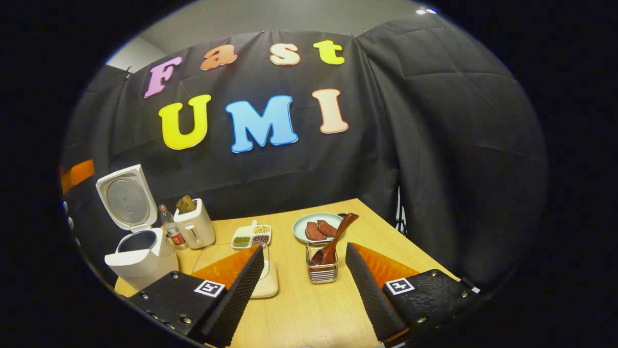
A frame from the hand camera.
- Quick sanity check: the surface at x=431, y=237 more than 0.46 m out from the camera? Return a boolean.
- true
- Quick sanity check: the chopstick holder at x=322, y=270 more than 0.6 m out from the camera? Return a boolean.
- false
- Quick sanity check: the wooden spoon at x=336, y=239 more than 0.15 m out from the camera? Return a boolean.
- true
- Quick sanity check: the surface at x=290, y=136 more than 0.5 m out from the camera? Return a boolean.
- true
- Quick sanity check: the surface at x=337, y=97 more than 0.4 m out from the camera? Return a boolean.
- true
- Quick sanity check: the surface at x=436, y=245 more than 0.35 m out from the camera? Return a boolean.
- true
